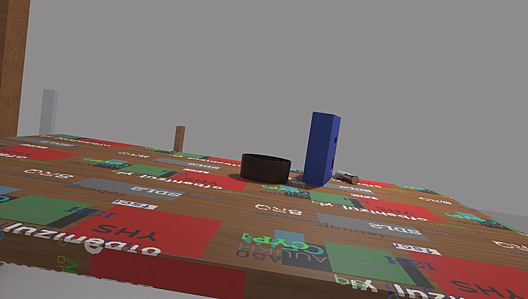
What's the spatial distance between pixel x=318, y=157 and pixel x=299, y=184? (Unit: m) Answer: 0.09
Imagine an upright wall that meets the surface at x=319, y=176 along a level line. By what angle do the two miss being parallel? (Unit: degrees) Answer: 0
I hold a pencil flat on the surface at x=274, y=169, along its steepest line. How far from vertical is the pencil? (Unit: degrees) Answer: 2
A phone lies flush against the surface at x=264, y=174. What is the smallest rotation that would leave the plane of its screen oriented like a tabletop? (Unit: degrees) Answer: 87
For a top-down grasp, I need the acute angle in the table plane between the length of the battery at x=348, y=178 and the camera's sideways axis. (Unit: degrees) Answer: 67
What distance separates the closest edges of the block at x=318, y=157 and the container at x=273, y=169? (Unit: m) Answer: 0.03
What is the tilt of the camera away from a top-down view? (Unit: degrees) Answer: 86
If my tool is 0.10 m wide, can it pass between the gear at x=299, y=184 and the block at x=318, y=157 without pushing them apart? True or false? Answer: false
